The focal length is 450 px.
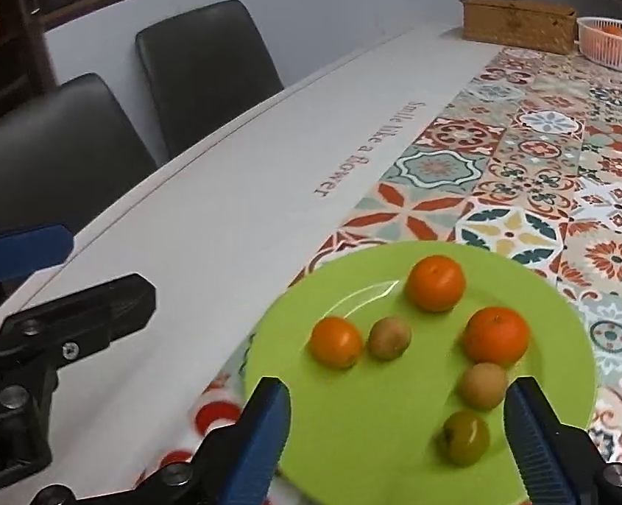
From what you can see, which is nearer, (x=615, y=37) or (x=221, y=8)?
(x=615, y=37)

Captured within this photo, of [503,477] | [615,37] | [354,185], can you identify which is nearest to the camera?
[503,477]

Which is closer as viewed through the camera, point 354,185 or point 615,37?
point 354,185

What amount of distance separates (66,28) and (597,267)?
3.563 ft

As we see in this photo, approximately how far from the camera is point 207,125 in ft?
3.648

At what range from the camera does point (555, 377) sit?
24.1 cm

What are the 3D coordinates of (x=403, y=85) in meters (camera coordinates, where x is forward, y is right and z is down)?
(0.715, 0.146, -0.282)

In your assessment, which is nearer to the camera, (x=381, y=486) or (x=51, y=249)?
(x=51, y=249)

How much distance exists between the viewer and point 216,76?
3.650 feet

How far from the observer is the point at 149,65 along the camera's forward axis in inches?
38.85

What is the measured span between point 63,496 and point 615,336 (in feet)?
1.093

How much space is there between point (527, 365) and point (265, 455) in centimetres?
21.9

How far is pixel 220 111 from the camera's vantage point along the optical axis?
113.0cm

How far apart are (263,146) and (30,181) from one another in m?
0.520

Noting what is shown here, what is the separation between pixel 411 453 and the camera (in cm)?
23.6

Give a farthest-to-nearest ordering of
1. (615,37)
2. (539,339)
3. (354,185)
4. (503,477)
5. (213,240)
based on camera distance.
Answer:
(615,37) → (354,185) → (213,240) → (539,339) → (503,477)

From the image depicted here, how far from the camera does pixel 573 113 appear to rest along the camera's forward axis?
1.852ft

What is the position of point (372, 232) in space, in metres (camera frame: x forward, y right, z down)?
(0.411, 0.056, -0.018)

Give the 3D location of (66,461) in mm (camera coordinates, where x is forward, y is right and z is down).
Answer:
(271, -185, 145)

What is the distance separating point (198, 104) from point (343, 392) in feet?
3.211

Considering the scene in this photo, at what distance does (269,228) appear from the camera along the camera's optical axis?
442 millimetres

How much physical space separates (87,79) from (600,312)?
971mm

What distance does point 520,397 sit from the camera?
0.341 ft
